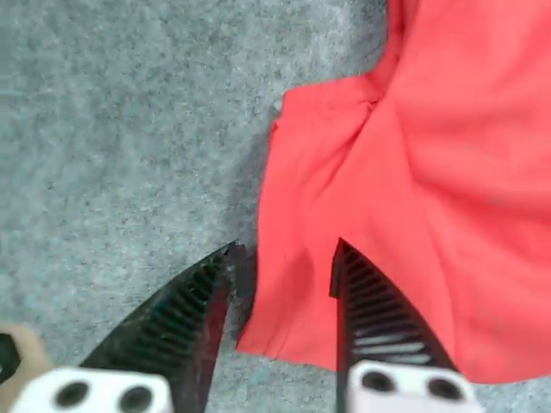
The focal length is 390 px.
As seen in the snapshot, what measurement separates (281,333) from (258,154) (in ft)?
0.236

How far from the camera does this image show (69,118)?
13.8 cm

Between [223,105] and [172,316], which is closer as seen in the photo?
[172,316]

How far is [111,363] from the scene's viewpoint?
0.082m

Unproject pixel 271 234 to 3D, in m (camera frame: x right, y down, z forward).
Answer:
(0.000, 0.012, 0.146)

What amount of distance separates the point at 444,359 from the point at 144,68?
128mm

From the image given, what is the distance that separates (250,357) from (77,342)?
0.237 ft

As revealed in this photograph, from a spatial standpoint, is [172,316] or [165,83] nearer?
[172,316]

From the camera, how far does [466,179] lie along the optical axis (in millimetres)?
149

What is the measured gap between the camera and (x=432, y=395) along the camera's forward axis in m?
0.075

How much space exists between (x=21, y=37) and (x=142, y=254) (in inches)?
3.38

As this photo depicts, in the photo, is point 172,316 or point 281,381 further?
point 281,381

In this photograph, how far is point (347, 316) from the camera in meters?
0.098

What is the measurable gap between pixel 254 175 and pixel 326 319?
65mm

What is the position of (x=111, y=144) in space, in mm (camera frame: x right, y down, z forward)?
(-58, -21, 143)

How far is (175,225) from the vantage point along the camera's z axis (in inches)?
6.14

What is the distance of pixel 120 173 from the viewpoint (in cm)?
14.7

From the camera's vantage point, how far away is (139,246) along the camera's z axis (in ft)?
0.509

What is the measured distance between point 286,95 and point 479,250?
0.324 feet

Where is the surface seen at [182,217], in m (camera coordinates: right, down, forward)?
(-0.035, 0.006, 0.156)

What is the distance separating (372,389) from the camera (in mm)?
76
